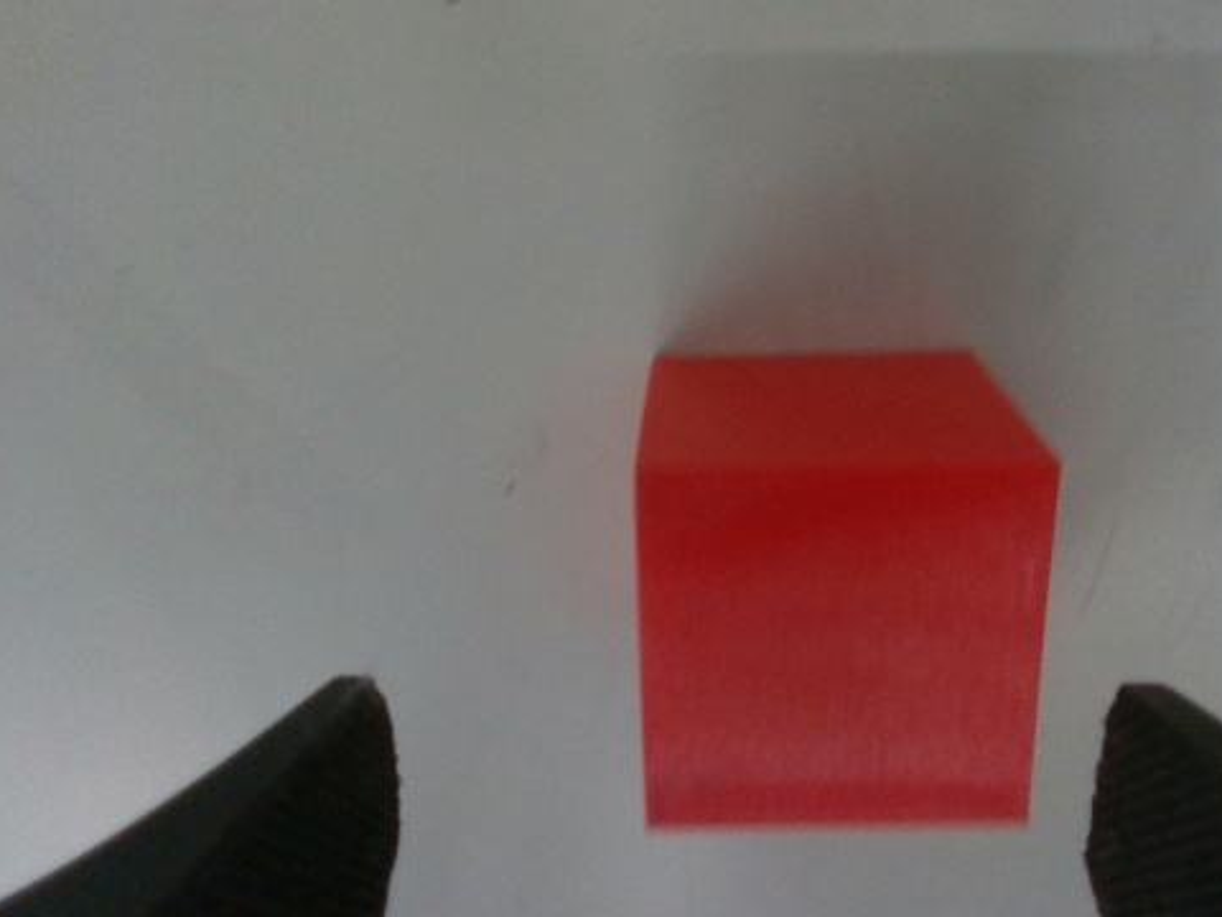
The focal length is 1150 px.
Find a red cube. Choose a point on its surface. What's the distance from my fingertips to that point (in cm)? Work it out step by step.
Where the fingertips would meet: pixel (739, 774), depth: about 11.9 cm
Red cube: pixel (846, 587), depth: about 12.9 cm
Ahead = object depth - fingertip depth = 12.9 - 11.9 = 1.0 cm
Right of the fingertips: about 1.3 cm
Down from the fingertips: about -1.8 cm
Total distance = sqrt(ahead^2 + right^2 + down^2) = sqrt(1.0^2 + 1.3^2 + (-1.8)^2) = 2.4 cm
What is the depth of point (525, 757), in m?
0.20
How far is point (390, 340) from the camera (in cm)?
17.6
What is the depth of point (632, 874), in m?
0.21
